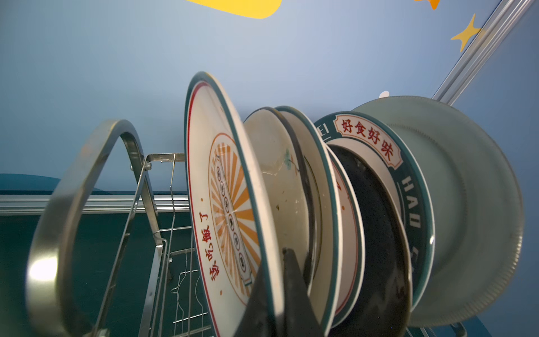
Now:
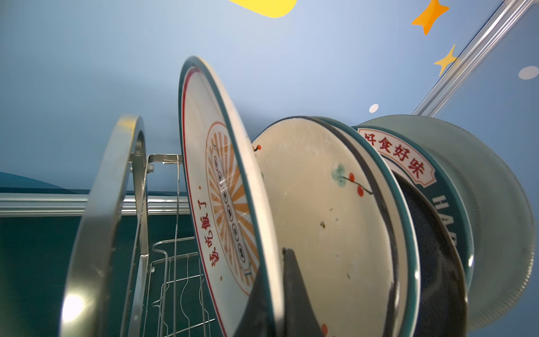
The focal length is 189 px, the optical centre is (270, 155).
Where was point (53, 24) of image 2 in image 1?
[76, 52]
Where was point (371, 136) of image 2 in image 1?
[348, 121]
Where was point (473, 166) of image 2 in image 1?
[459, 145]
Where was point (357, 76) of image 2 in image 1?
[359, 63]
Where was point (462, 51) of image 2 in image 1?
[486, 20]
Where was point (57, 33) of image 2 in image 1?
[80, 59]
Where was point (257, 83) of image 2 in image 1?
[254, 82]
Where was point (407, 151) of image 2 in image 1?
[377, 133]
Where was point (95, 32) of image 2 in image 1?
[107, 53]
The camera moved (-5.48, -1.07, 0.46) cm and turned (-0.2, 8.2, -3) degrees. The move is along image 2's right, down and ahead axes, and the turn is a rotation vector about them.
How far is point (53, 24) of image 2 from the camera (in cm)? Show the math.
Match in image 1: (76, 52)
Lens distortion: small, but non-square pixels can throw off triangulation
Estimated depth ≈ 24.7 cm
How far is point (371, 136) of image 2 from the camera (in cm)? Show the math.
Match in image 1: (348, 121)
Lens distortion: small
Corrected for the turn = (348, 121) rotated by (0.2, -8.2, 3) degrees = (320, 125)
Shift in x = 320 - 371 = -51 px
Pixels from centre = 320 - 270 = 50 px
Depth = (focal length * move right - pixels from centre * move ahead) / shift = (189 * (-5.48) - 50 * 0.46) / (-51) = (-1035.72 - 23) / (-51) = -1058.72 / (-51) = 20.8 cm
